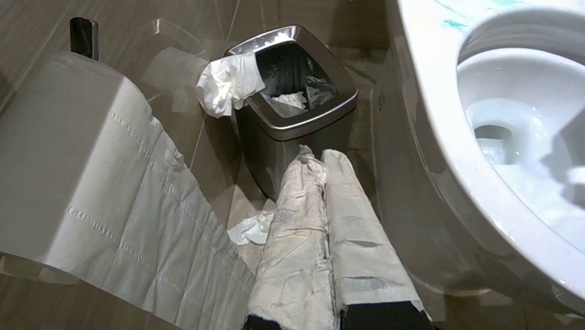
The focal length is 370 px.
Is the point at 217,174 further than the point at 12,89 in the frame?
Yes

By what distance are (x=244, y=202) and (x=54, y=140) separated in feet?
2.322

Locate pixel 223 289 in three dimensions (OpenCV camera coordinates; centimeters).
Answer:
(-7.5, 13.6, 38.8)

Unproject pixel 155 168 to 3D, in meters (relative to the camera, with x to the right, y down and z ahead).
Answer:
(-0.085, 0.003, 0.223)

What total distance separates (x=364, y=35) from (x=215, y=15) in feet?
1.967

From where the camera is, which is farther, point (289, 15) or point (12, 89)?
point (289, 15)

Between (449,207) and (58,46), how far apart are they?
1.347 feet

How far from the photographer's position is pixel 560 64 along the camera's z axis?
1.895 feet

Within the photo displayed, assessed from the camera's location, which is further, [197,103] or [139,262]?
[197,103]

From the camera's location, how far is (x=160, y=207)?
0.759 ft

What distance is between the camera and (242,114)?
0.648 metres

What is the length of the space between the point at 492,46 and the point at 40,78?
0.599m

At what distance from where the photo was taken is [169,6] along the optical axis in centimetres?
45.1

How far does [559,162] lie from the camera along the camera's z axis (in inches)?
22.74

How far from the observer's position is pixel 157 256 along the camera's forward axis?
0.755 feet

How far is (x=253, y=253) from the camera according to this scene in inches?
30.98

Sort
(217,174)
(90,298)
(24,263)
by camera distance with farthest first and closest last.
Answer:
1. (217,174)
2. (90,298)
3. (24,263)

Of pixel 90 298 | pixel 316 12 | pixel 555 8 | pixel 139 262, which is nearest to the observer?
pixel 139 262

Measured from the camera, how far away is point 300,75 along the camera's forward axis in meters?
0.743

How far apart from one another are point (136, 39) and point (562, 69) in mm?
612

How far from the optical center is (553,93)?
0.597 m

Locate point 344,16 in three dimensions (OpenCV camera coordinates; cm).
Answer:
(14.5, -41.8, 106.3)

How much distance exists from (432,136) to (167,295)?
1.089 ft
